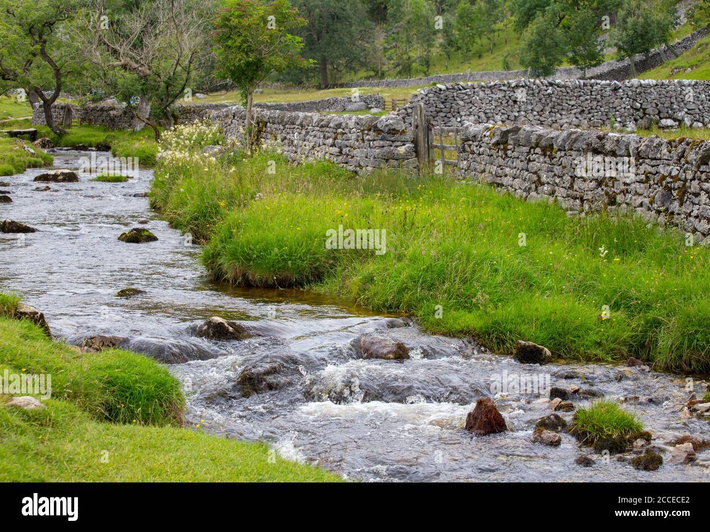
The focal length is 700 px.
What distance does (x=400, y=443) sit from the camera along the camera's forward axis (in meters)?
6.48

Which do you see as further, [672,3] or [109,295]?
[672,3]

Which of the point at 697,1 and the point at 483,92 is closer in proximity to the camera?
the point at 483,92

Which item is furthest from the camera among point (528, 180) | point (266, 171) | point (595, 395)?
point (266, 171)

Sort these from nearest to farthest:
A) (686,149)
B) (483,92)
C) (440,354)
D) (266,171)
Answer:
1. (440,354)
2. (686,149)
3. (266,171)
4. (483,92)

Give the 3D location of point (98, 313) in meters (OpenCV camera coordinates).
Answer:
(-3.62, 0.67, 9.80)

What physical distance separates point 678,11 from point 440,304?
6195cm

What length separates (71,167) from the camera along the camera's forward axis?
2987 cm

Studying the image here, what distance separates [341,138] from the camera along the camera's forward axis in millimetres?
19313

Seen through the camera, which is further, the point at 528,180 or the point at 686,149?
the point at 528,180

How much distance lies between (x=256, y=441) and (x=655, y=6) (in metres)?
57.6

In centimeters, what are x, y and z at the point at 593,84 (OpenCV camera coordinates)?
(955, -725, 2779)

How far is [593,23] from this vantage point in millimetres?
51354

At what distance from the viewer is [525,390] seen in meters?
7.78

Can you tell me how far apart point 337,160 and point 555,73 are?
36.4 m

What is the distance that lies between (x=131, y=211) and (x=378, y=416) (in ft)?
48.3

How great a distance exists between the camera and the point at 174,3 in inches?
1481

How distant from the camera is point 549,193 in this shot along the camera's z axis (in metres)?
13.7

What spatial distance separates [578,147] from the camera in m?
12.9

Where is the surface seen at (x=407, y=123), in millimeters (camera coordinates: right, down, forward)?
(1367, -3715, 18155)

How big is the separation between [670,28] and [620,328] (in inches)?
1990

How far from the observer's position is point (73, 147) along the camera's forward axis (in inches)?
1610

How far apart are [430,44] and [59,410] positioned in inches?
2991
